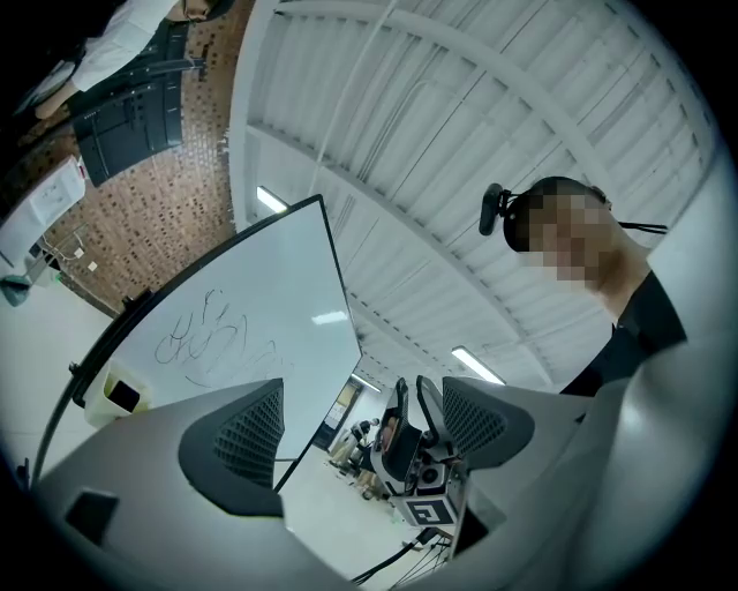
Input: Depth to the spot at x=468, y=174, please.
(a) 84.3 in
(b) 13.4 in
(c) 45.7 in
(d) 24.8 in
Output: (c) 45.7 in
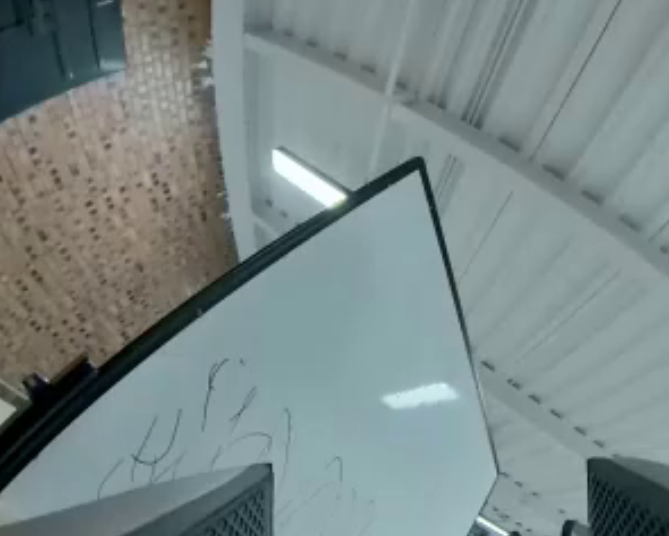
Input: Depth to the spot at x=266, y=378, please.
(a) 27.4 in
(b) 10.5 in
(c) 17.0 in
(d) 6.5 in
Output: (c) 17.0 in
